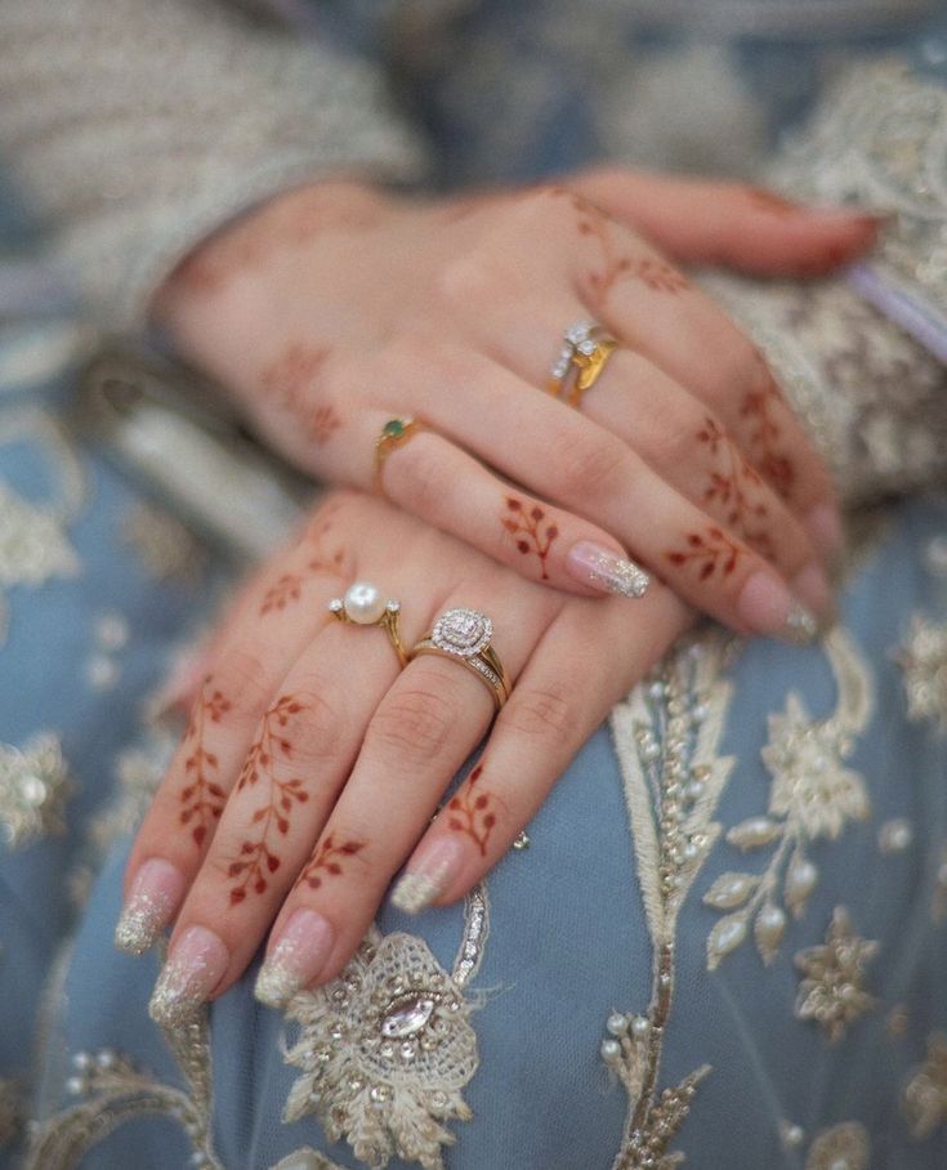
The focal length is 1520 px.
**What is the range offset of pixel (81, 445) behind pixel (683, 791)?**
7.0 cm.

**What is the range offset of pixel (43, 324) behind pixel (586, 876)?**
10.8 cm.

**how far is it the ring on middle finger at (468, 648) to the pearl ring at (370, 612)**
1.9 cm.

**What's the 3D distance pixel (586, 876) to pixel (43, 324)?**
19.2 cm.

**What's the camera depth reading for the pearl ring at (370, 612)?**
25.9 cm.

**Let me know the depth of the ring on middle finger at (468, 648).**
25.3 cm.

